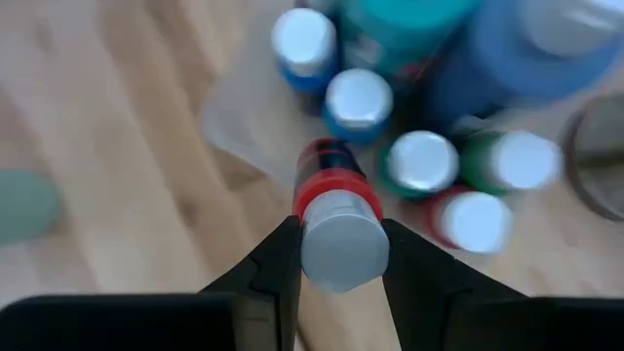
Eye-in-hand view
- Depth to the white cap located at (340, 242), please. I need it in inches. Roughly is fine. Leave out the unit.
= 4
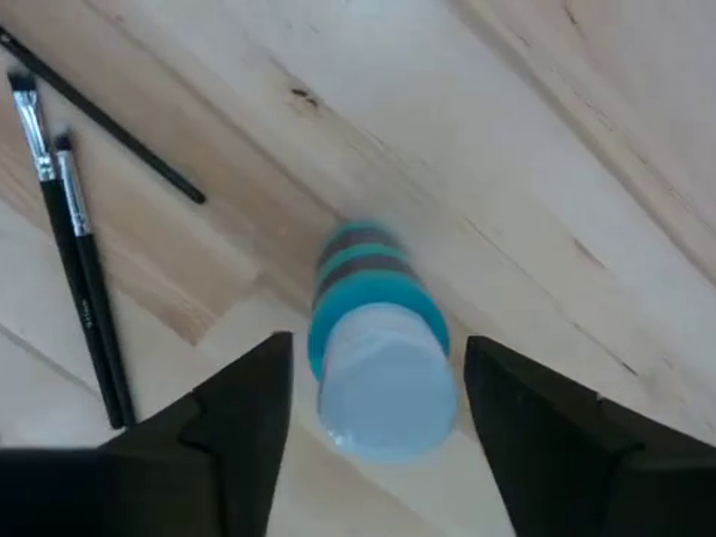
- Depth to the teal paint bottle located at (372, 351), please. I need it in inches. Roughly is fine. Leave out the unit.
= 4
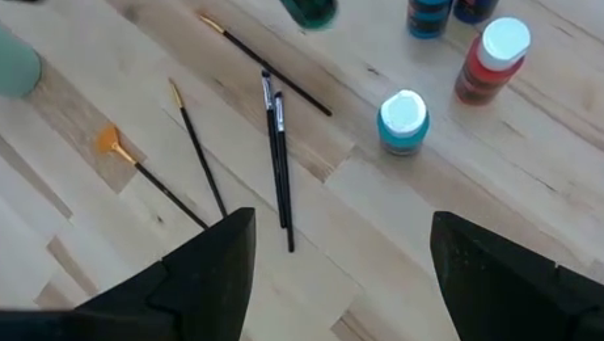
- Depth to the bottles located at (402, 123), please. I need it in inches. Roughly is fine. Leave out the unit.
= 10
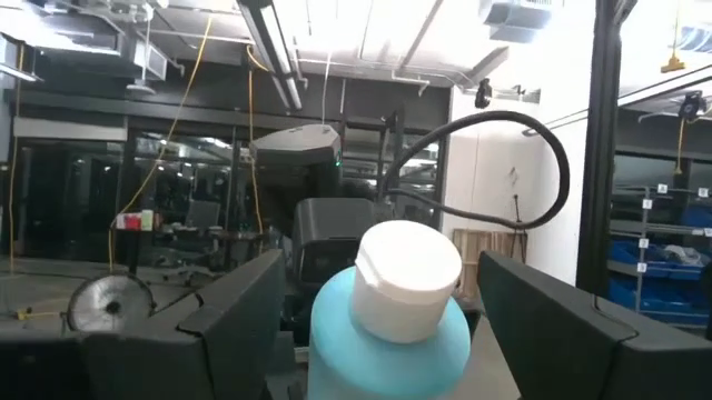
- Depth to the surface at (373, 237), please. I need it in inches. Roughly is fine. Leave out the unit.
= 4
